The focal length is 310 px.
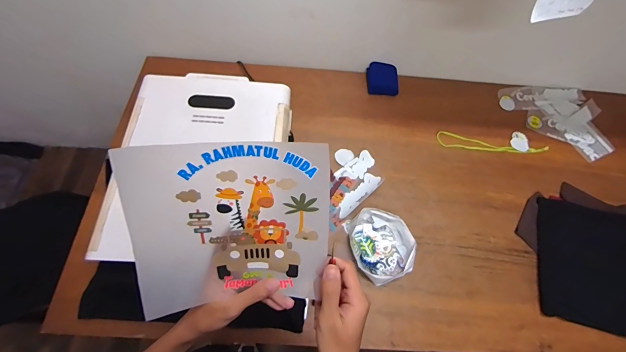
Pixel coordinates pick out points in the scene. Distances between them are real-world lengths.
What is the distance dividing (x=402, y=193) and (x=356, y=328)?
0.679 metres

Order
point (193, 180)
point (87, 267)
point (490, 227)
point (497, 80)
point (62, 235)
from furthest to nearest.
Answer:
point (497, 80) > point (62, 235) > point (490, 227) > point (87, 267) > point (193, 180)

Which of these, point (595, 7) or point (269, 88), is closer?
point (269, 88)

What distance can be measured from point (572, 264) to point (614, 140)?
23.19 inches

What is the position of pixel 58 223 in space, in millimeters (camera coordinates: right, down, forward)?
(-836, 155, 1028)

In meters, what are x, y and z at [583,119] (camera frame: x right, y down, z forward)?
(0.995, -0.209, 1.150)

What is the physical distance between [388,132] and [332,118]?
0.192 metres

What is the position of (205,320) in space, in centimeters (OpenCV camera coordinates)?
(-12.8, 17.1, 37.2)

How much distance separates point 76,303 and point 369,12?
1176 millimetres

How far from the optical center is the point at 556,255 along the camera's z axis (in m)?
0.885

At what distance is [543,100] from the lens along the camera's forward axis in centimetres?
117.9

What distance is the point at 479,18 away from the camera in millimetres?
1024

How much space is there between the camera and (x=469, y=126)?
42.63 inches

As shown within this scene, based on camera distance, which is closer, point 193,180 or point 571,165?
point 193,180

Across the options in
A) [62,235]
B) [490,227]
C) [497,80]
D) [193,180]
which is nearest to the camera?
[193,180]

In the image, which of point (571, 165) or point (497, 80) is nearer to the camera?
point (571, 165)

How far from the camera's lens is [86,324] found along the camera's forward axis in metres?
0.742

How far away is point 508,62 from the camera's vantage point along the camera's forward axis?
44.79 inches

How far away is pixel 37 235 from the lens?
1018 millimetres

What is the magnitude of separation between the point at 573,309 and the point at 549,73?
82.7 centimetres

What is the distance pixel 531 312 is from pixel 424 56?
86.6cm

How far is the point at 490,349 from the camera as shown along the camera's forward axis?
0.782 metres

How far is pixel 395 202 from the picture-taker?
0.955 metres
